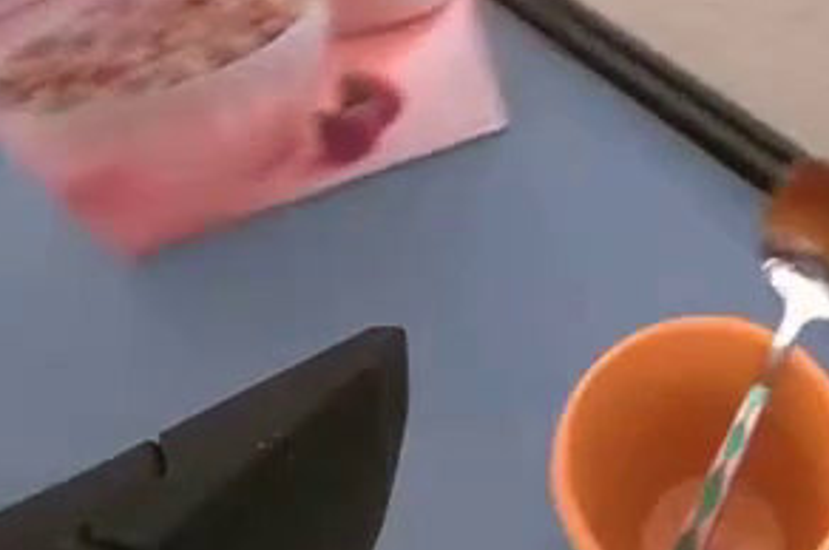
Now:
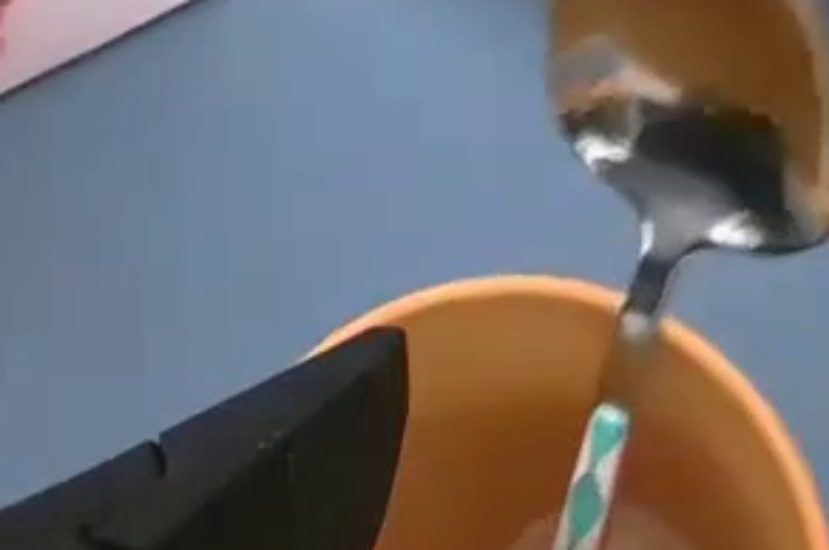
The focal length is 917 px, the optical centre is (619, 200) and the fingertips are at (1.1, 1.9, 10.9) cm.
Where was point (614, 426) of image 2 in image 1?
[760, 397]
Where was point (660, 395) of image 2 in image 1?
[785, 388]
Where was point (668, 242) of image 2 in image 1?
[799, 316]
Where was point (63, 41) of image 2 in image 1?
[408, 149]
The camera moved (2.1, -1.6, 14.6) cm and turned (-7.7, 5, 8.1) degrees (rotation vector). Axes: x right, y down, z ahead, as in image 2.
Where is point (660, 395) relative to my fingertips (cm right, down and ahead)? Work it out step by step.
In image 1: (785, 388)
Lens distortion: small
With the camera's turn undone = (785, 388) rotated by (7.7, -5, -8.1) degrees = (717, 242)
Shift in y = 242 - 395 = -153 px
Pixels from centre = 242 - 200 = 42 px
Depth = (focal length * move down - pixels from centre * move ahead) / shift = (917 * (-1.6) - 42 * 14.6) / (-153) = (-1467.2 - 613.2) / (-153) = -2080.4 / (-153) = 13.6 cm
Right of the camera = (x - centre x) * depth / focal length = (660 - 619) * 13.6 / 917 = 0.6 cm
Down from the camera = (y - centre y) * depth / focal length = (395 - 200) * 13.6 / 917 = 2.9 cm
From the fingertips = (right, down, depth) - fingertips = (0.6, 2.9, 13.6) - (1.1, 1.9, 10.9) = (-0.5, 1.0, 2.7) cm
If I closed now, would that point be between the fingertips? no
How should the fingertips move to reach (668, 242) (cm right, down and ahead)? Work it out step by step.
In image 1: (799, 316)
Lens distortion: too large to triangulate
Depth by eye ≈ 10.8 cm
Right of the camera = (x - centre x) * depth / focal length = (668 - 619) * 10.8 / 917 = 0.6 cm
Down from the camera = (y - centre y) * depth / focal length = (242 - 200) * 10.8 / 917 = 0.5 cm
From the fingertips = (right, down, depth) - fingertips = (0.6, 0.5, 10.8) - (1.1, 1.9, 10.9) = (-0.5, -1.4, -0.1) cm
If I closed now, would that point be between the fingertips? maybe
